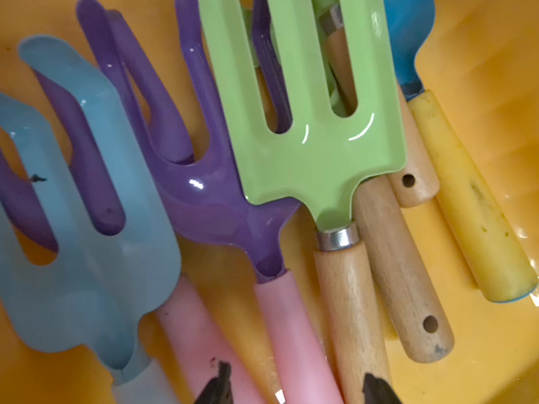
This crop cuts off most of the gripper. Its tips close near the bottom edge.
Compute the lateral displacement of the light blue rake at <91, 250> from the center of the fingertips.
left by 7.5 cm

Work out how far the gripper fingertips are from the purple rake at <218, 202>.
about 7.5 cm

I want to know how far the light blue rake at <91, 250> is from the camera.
about 12.5 cm

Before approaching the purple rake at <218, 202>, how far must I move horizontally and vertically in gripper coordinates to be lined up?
left by 3.1 cm, up by 2.6 cm

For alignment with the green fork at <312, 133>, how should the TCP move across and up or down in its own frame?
right by 0.7 cm, up by 5.1 cm

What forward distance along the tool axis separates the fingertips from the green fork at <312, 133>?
about 6.9 cm

